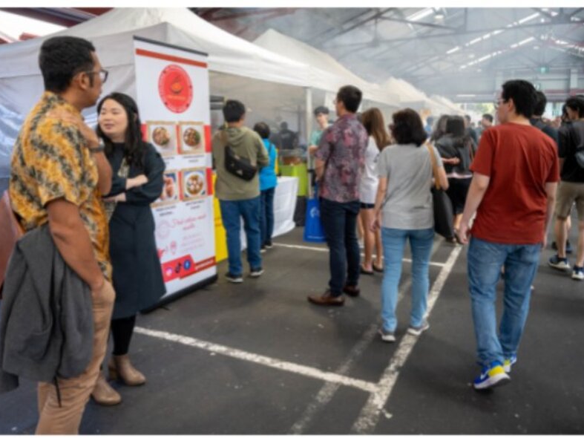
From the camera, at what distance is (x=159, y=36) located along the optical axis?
3.56 m

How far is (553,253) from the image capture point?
4938 mm

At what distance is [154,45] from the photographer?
322 centimetres

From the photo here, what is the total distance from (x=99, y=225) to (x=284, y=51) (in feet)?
21.5

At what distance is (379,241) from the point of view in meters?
4.36

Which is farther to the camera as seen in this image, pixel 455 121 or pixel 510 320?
pixel 455 121

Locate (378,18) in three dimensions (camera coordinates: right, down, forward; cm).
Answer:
(240, -557, 1257)

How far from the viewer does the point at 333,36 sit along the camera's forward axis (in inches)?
503

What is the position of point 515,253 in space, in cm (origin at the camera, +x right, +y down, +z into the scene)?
(111, 17, 224)

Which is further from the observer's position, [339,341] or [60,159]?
[339,341]

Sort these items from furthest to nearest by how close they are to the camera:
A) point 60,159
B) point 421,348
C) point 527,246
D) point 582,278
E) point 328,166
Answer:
point 582,278 → point 328,166 → point 421,348 → point 527,246 → point 60,159

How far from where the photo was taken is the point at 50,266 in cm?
133

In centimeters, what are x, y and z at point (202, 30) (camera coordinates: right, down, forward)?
(-87, -184, 442)

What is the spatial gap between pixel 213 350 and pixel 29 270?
1.60 meters

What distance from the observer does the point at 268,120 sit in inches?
355

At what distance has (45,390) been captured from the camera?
5.22ft

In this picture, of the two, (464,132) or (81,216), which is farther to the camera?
(464,132)

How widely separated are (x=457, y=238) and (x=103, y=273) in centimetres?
178

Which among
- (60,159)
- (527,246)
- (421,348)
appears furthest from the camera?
(421,348)

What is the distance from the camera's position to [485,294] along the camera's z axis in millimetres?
2277

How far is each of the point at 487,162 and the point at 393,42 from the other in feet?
48.1

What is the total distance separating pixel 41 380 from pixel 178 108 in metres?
2.45

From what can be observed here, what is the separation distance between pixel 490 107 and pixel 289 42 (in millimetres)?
31806
